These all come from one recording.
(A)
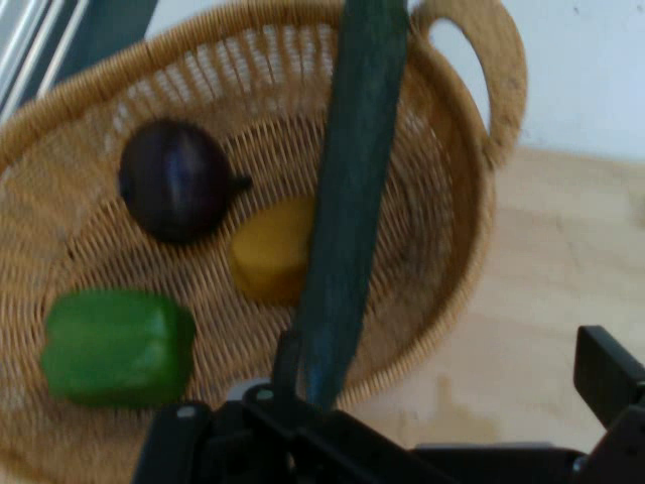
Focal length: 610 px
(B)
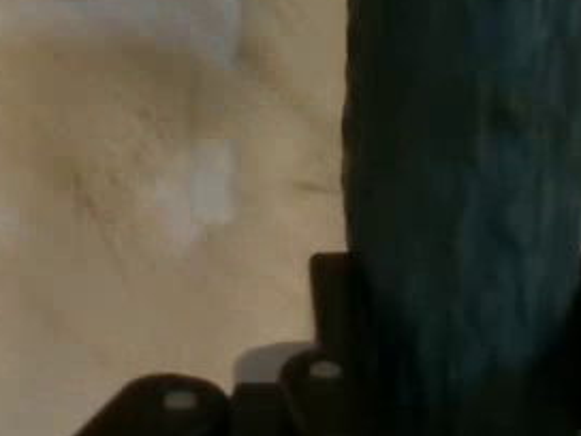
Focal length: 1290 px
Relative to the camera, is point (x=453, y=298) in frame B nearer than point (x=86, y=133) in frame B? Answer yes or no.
yes

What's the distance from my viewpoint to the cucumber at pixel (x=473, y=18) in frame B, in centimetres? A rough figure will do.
~16 centimeters

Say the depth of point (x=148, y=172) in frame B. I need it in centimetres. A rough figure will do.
~26 centimeters

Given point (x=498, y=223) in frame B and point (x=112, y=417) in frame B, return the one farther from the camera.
point (x=498, y=223) in frame B

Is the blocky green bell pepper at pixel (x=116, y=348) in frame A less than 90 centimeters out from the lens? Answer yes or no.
yes

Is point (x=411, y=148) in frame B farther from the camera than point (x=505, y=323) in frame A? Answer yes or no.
no

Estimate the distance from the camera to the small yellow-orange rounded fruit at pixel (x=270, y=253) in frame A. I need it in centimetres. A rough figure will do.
~36 centimeters

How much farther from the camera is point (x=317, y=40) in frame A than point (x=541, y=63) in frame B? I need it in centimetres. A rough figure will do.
25 centimeters

